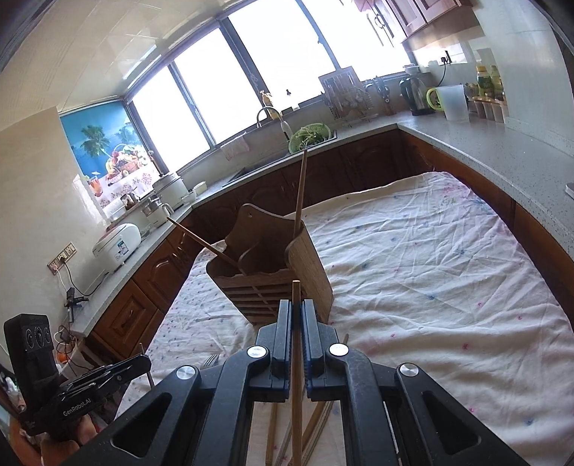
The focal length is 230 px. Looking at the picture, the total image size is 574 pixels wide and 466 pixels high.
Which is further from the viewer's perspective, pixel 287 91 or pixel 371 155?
pixel 287 91

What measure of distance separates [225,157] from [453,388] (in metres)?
2.057

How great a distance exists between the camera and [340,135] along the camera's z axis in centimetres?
126.2

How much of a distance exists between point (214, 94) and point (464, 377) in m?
2.354

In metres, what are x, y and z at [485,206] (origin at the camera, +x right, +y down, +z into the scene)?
(0.396, -0.061, 0.331)

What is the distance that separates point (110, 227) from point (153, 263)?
0.670 metres

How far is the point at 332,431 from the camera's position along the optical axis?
0.578 feet

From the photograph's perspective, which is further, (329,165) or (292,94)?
(292,94)

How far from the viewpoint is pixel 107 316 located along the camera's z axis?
77.4 centimetres

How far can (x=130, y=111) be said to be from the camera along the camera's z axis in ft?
6.115

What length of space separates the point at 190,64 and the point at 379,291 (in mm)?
2425

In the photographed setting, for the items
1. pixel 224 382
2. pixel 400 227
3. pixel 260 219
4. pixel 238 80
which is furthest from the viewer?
pixel 238 80

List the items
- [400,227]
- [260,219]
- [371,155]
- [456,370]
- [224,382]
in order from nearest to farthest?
1. [224,382]
2. [456,370]
3. [260,219]
4. [400,227]
5. [371,155]

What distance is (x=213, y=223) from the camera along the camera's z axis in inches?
63.20

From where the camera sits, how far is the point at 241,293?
33.1 centimetres

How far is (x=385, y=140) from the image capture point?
1099mm

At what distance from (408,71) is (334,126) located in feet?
2.680

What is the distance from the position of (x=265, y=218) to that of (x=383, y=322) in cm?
21.5

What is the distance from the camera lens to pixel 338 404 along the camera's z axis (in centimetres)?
20.3

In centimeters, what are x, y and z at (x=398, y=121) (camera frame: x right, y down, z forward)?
(60.3, -62.2, 105.0)

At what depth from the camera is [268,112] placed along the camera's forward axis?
5.331 ft

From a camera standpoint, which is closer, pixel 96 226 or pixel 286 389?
pixel 286 389

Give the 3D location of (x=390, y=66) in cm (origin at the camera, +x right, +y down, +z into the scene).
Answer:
(82.4, -137.5, 137.2)
